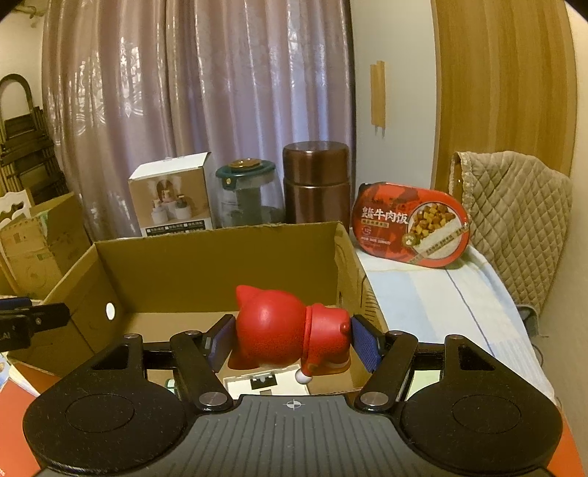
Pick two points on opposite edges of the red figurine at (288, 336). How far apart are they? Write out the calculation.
Actual size: about 5.5 cm
Edge pixels: (236, 325), (349, 350)
Size in pixels = sqrt((349 - 236)^2 + (350 - 325)^2) = 116 px
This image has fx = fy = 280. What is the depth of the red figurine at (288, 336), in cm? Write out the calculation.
Depth = focal length * actual size / size in pixels = 280 * 5.5 / 116 = 13.3 cm
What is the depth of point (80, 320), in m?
0.257
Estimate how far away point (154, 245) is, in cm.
31.1
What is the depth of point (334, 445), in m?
0.043
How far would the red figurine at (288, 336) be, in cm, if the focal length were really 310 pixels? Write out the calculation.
Depth = focal length * actual size / size in pixels = 310 * 5.5 / 116 = 14.7 cm
